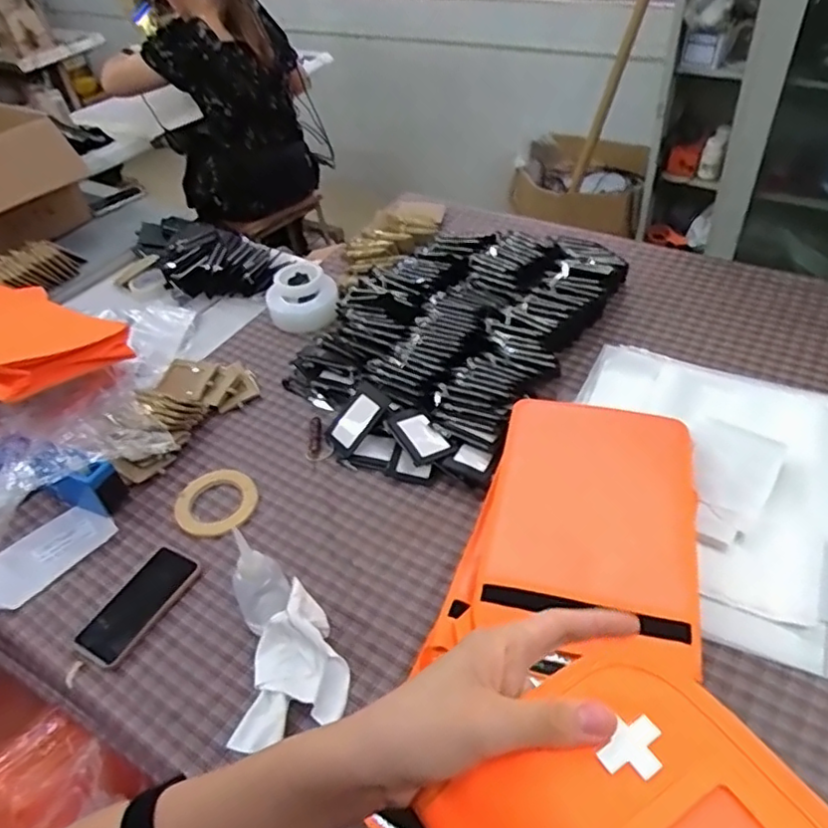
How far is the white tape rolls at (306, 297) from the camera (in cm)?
122.6
